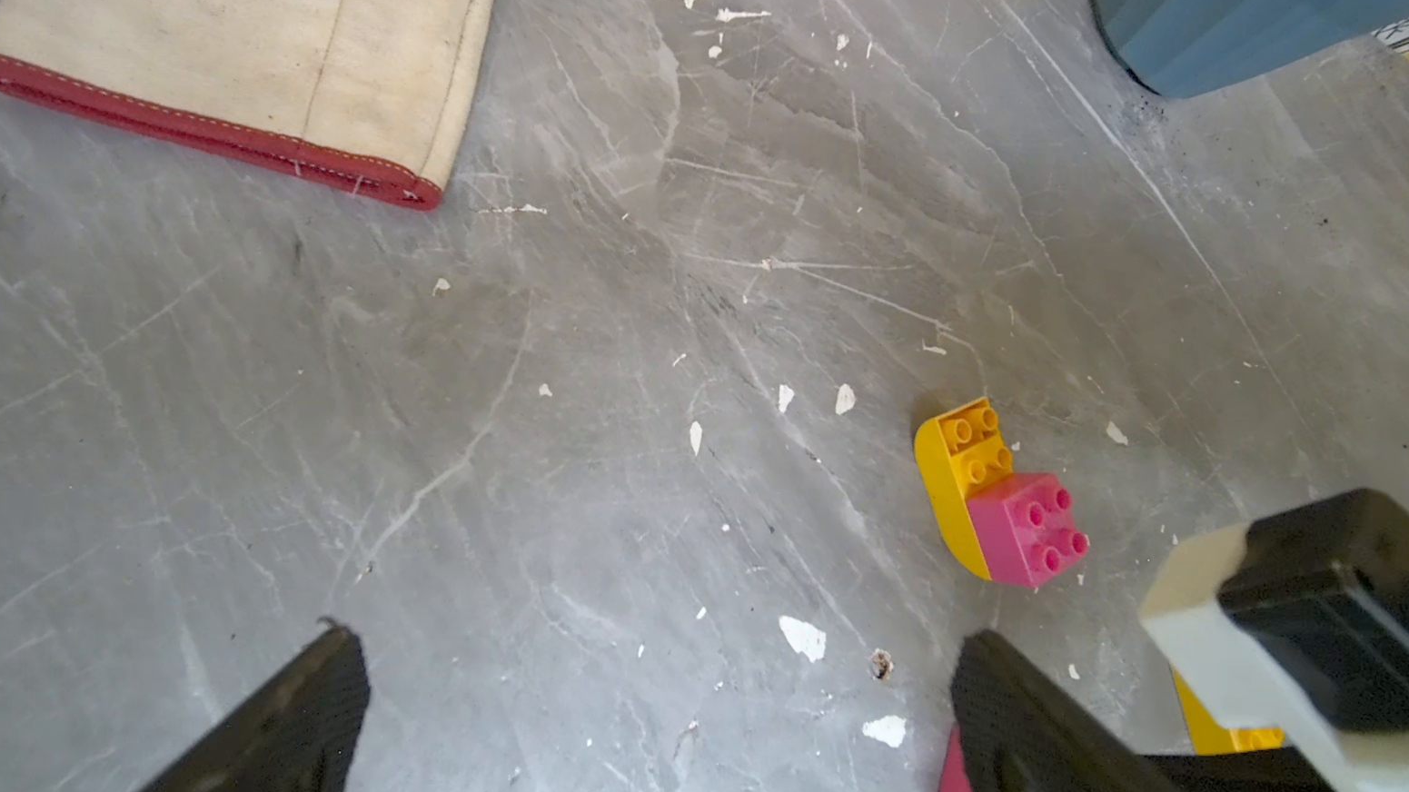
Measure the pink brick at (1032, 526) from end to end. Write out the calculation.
True span: about 3.6 cm
Edges: (981, 548), (1070, 511)
Span in the image = sqrt((1070 - 981)^2 + (548 - 511)^2) = 96 px
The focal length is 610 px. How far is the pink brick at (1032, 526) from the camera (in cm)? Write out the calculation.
Depth = focal length * true span / span in the image = 610 * 3.6 / 96 = 22.9 cm
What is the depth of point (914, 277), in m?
0.29
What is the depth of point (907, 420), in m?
0.27
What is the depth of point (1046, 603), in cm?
27.7
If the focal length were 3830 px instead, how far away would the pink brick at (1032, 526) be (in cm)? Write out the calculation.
Depth = focal length * true span / span in the image = 3830 * 3.6 / 96 = 143.6 cm
